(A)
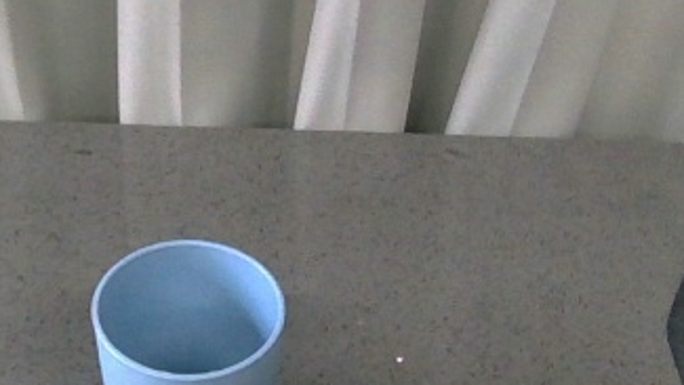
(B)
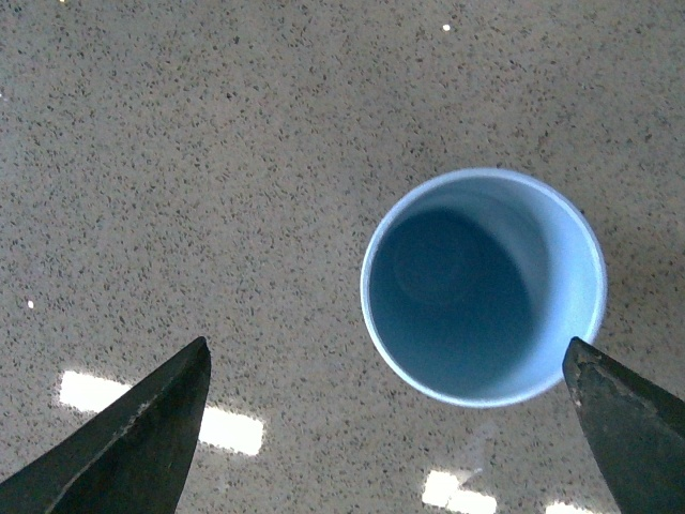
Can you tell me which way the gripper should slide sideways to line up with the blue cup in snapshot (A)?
Left.
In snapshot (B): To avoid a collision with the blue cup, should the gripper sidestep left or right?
Left.
